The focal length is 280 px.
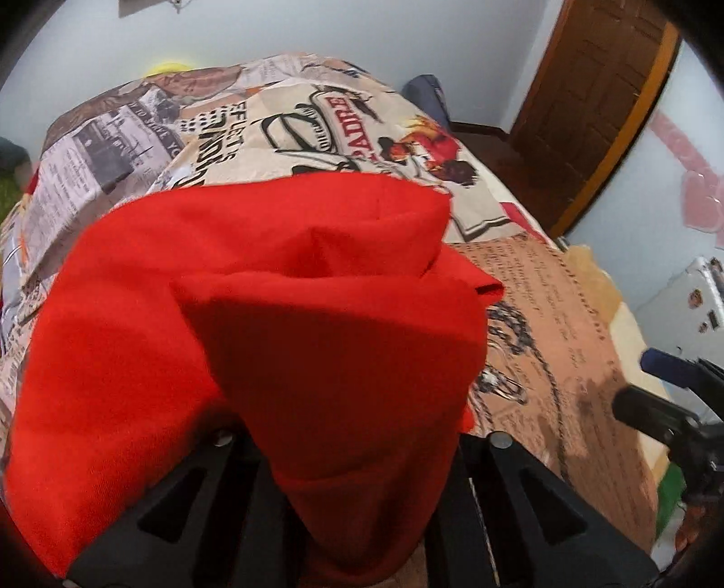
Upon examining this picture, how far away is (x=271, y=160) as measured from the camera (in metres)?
0.210

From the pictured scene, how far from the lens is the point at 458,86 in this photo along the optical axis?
1177 millimetres

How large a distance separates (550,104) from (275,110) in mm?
1840

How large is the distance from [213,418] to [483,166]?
0.445 metres

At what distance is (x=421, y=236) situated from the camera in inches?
4.41

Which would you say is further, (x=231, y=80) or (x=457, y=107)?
(x=457, y=107)

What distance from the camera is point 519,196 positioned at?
1.219m

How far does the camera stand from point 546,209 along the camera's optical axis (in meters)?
1.199

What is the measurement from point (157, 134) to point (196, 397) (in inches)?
15.44

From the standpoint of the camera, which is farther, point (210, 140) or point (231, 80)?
point (231, 80)

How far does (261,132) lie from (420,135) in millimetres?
226

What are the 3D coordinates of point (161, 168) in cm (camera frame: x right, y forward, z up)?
(-25.4, 26.0, 16.1)

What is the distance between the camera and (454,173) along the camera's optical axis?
34.2cm

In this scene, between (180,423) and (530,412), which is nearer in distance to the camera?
(180,423)

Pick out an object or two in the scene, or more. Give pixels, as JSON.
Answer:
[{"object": "wooden door", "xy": [588, 104]}, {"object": "red garment", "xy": [289, 316]}]

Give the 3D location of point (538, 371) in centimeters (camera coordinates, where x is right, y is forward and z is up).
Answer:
(13.7, 17.3, -6.0)

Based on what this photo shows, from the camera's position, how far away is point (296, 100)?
294 mm

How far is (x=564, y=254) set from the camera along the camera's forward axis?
24.2cm
